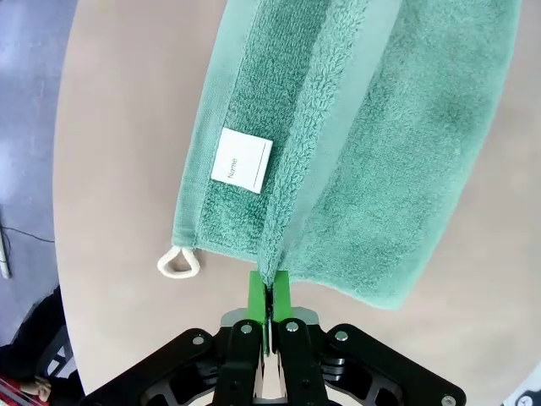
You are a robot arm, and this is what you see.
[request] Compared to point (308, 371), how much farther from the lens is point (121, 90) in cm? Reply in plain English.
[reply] Subtracting the depth of point (308, 371) from that of point (121, 90) gives 8.5 centimetres.
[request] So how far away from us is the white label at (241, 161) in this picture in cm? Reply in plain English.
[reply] Seen from the camera, the white label at (241, 161) lies at a depth of 17.8 centimetres.
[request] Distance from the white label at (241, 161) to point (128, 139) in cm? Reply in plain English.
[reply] The estimated distance from the white label at (241, 161) to point (128, 139) is 7.4 centimetres.
